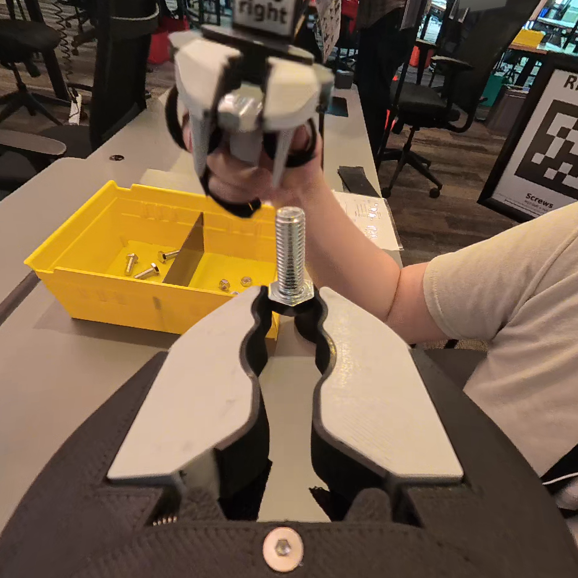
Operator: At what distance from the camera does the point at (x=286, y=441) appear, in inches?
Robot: 14.6
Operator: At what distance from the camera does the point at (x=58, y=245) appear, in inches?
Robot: 17.2
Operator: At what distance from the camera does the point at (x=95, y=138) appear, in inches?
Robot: 42.7
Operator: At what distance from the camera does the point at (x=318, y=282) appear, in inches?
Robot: 16.1
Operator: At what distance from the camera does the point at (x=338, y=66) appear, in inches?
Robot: 141.9
